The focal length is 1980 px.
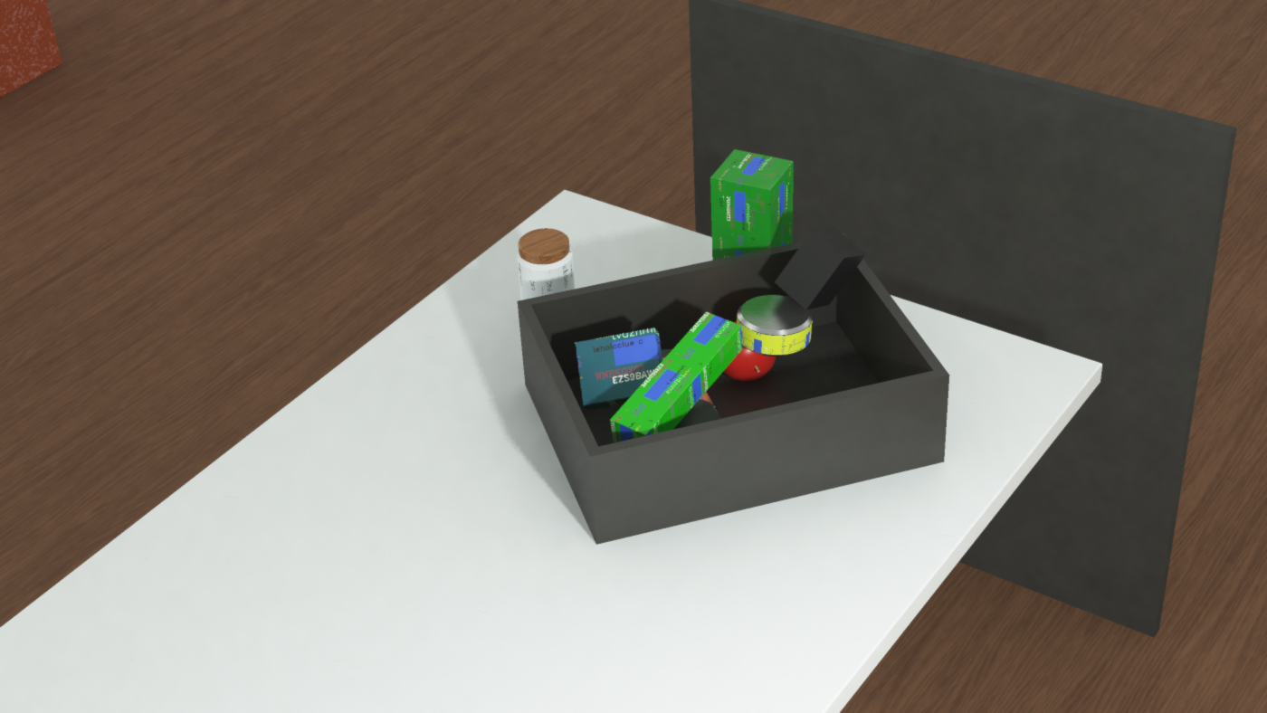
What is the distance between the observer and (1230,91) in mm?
4269

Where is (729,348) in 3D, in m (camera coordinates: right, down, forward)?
(0.106, -0.008, 2.182)

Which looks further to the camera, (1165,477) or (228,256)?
(228,256)

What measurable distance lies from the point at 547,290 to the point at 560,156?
1835 mm

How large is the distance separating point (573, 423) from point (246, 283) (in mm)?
1896

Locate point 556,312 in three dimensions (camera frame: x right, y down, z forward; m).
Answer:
(-0.089, -0.050, 2.272)

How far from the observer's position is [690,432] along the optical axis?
205.4cm

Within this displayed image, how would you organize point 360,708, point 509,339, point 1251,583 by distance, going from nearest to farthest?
1. point 360,708
2. point 509,339
3. point 1251,583

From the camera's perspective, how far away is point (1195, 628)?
9.731 ft

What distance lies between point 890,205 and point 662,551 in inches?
35.60

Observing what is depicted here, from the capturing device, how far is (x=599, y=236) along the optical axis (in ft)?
8.49

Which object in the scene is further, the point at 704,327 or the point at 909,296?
the point at 909,296

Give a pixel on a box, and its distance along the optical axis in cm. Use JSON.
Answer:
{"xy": [679, 379], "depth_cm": 213.4}

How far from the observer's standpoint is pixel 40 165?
4242 millimetres

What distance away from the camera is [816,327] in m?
2.40

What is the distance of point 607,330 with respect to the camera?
230.9 cm

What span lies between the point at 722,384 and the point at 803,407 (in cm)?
24.6

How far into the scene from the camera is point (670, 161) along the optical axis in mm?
4137
